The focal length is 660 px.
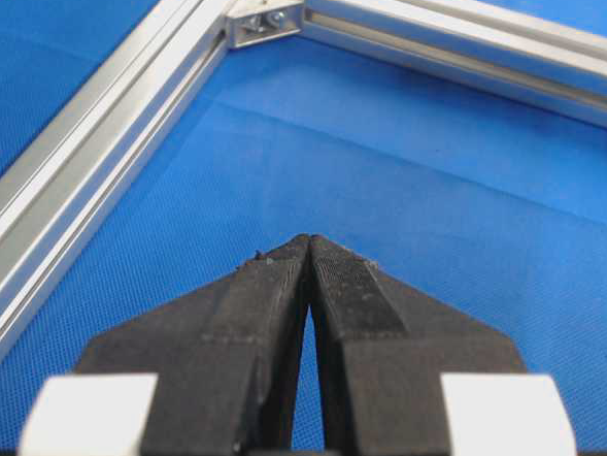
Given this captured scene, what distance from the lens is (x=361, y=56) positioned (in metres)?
0.319

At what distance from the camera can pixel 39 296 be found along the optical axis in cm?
22.2

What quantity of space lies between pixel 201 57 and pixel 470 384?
25.3 centimetres

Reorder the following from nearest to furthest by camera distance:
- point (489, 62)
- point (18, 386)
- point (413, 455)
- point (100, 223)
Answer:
point (413, 455) < point (18, 386) < point (100, 223) < point (489, 62)

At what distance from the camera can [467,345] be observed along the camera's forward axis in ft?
0.237

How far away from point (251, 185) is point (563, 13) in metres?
0.213

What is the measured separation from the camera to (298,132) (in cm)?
28.4

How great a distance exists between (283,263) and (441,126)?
0.189m

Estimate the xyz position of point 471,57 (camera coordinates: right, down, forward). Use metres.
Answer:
(0.076, -0.077, 0.295)

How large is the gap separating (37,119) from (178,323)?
0.225 m

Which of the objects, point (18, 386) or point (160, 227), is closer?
point (18, 386)

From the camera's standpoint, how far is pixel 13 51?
0.994 feet

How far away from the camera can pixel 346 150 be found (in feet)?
0.921

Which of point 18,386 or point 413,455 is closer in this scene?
point 413,455

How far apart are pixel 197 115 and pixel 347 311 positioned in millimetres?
212

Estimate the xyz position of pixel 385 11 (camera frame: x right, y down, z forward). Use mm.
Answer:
(36, -95, 287)

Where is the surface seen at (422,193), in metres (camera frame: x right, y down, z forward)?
(0.049, -0.014, 0.270)

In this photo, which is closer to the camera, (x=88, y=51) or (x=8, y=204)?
(x=8, y=204)

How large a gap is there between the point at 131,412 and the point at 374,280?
55 millimetres

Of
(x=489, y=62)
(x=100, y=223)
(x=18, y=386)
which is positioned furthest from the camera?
(x=489, y=62)

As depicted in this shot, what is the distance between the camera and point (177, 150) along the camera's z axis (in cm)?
27.3

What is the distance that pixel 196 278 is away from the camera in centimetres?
23.7

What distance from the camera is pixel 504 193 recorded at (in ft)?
0.894
